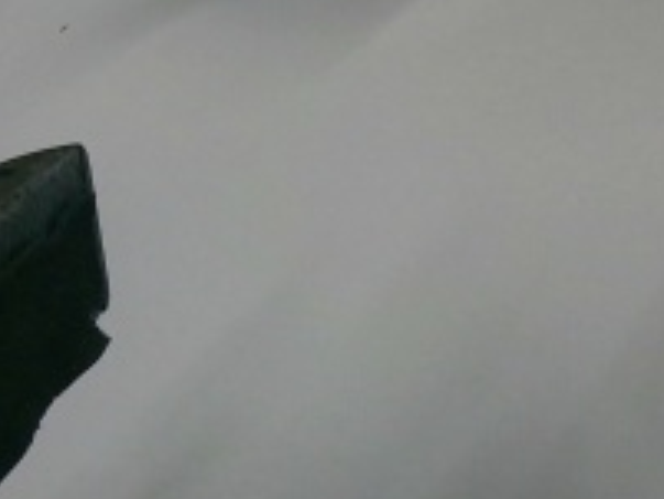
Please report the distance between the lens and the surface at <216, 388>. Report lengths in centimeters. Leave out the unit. 16.5
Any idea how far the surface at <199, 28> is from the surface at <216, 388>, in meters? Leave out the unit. 0.163
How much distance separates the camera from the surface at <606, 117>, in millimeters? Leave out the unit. 196
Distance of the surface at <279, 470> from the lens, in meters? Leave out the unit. 0.149
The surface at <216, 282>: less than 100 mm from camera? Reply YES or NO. NO
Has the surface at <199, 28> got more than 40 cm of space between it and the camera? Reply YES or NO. NO
